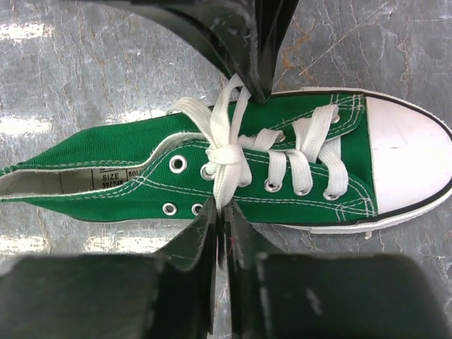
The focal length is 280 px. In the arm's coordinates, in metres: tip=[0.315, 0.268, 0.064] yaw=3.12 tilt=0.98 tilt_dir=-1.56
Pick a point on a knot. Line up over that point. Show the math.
Knot: pixel (228, 155)
Spot straight below the gripper: (226, 206)
Error right in the picture: about 0.004 m
Error up in the picture: about 0.024 m
Picture right, in the arm's axes = (cos(yaw), sin(yaw)) = (cos(3.12), sin(3.12)) = (-1.000, 0.022)
Picture up, in the arm's axes = (-sin(yaw), cos(yaw)) = (-0.022, -1.000)
Move = error right * picture right + error up * picture up = 0.004 * (-1.000, 0.022) + 0.024 * (-0.022, -1.000) = (-0.005, -0.024) m
Target = tip + move = (0.315, 0.268) + (-0.005, -0.024) = (0.310, 0.244) m
Length of the move = sqrt((-0.005)^2 + (-0.024)^2) = 0.025 m
Lined up before the move (within 0.02 m)? 0.025 >= 0.02, so no
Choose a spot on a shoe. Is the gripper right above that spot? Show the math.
Shoe: pixel (368, 167)
Spot straight below the gripper: (226, 206)
Error right in the picture: about 0.081 m
Error up in the picture: about 0.022 m
Picture right, in the arm's axes = (cos(yaw), sin(yaw)) = (cos(3.12), sin(3.12)) = (-1.000, 0.022)
Picture up, in the arm's axes = (-sin(yaw), cos(yaw)) = (-0.022, -1.000)
Move = error right * picture right + error up * picture up = 0.081 * (-1.000, 0.022) + 0.022 * (-0.022, -1.000) = (-0.081, -0.020) m
Target = tip + move = (0.315, 0.268) + (-0.081, -0.020) = (0.234, 0.248) m
Length of the move = sqrt((-0.081)^2 + (-0.020)^2) = 0.083 m
Lined up (within 0.02 m)? 0.083 >= 0.02, so no
